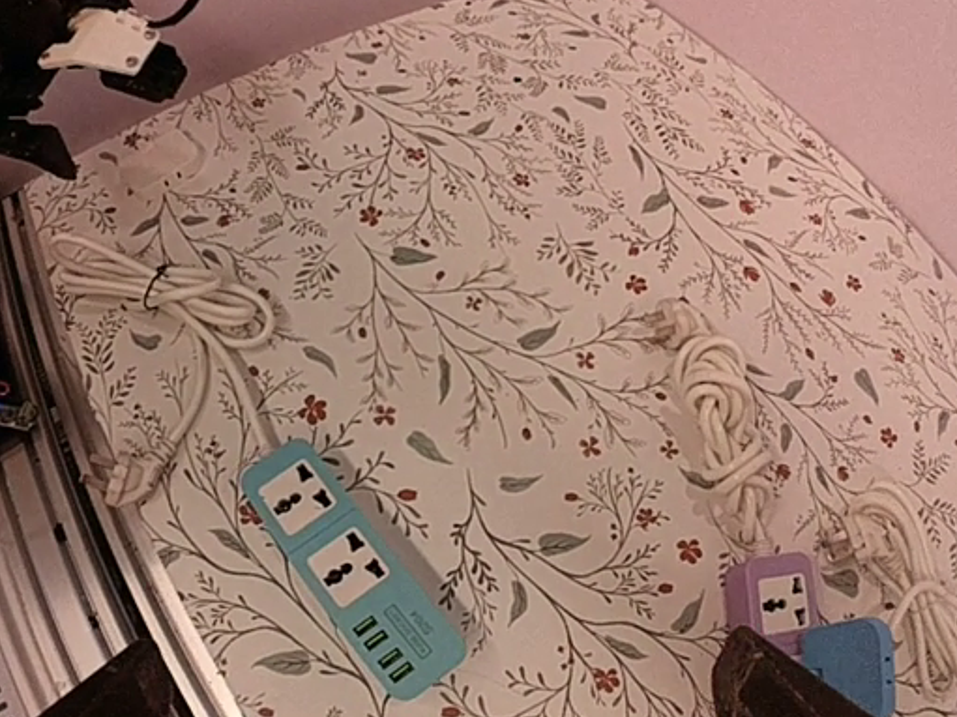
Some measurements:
For the fingertips to be even with the teal power strip, the arm must advance 17.5cm.
The sideways correction needed to align the end effector with the teal power strip is 3.4cm to the left.
